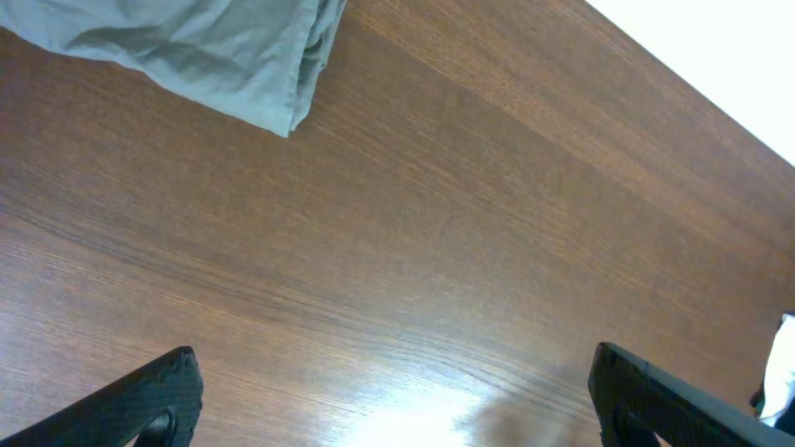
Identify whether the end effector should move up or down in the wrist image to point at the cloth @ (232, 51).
up
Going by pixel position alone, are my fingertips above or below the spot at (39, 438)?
above
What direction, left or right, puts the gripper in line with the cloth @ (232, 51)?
left
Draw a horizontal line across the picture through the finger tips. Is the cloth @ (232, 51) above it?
yes
